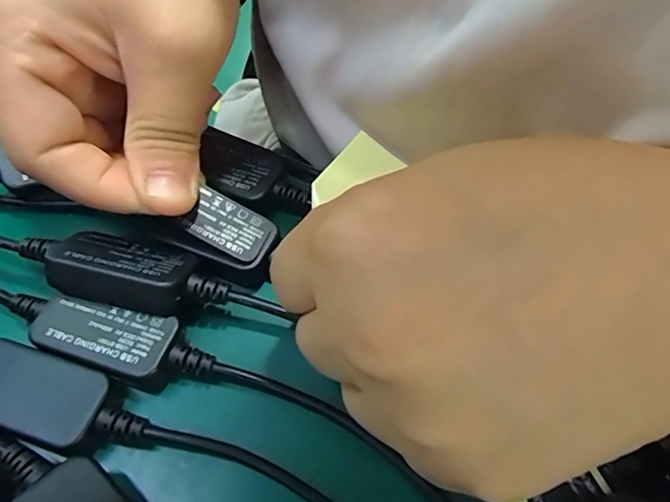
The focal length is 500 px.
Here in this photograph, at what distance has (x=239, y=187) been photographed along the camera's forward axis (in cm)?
17.4

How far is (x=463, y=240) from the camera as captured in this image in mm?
87

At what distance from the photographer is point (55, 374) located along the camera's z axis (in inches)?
5.53

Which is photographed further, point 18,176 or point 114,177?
point 18,176

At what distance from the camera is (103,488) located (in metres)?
0.12

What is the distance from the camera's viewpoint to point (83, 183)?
14.1cm

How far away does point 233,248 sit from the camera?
0.514 ft

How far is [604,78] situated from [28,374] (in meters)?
0.16

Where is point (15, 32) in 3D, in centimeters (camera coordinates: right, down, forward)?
(-8.0, -5.5, 12.5)

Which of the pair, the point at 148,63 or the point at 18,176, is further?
the point at 18,176

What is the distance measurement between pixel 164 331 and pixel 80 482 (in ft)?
0.14

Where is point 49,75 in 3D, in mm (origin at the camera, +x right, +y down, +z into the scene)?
(-75, -46, 131)

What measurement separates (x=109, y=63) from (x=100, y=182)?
1.32 inches

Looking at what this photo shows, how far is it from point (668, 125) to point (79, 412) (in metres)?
0.16

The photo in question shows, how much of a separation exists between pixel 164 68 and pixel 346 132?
6.8cm

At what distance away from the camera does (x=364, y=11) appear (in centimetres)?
14.3

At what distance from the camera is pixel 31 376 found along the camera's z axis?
0.14 m

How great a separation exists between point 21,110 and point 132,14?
0.04 meters

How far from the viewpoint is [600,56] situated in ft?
0.33

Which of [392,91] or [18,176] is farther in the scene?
[18,176]

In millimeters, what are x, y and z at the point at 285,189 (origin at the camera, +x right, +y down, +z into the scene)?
(-17, -22, 176)
